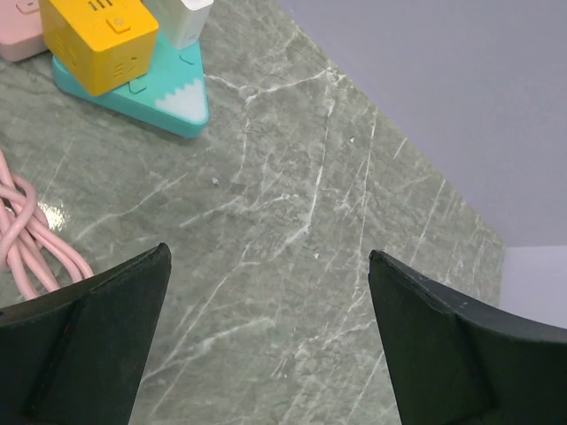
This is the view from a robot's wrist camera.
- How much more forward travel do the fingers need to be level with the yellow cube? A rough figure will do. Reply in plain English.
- The yellow cube lies ahead of the gripper tips, along the gripper axis, by 17 cm.
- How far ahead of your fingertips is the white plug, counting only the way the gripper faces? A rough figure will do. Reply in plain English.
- Along the tool axis, the white plug sits beyond the tool tip by 24 cm.
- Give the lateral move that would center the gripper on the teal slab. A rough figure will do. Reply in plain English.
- The lateral offset of the teal slab from the gripper fingertips is 10 cm left.
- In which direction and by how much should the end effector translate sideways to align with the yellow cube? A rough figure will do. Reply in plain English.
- For the fingers to line up with the yellow cube, the hand should shift 12 cm left.
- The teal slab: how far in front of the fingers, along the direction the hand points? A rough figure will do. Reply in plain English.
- Depth-wise, along the approach, the teal slab lies in front of the fingers by 21 cm.
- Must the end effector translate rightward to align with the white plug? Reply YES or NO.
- NO.
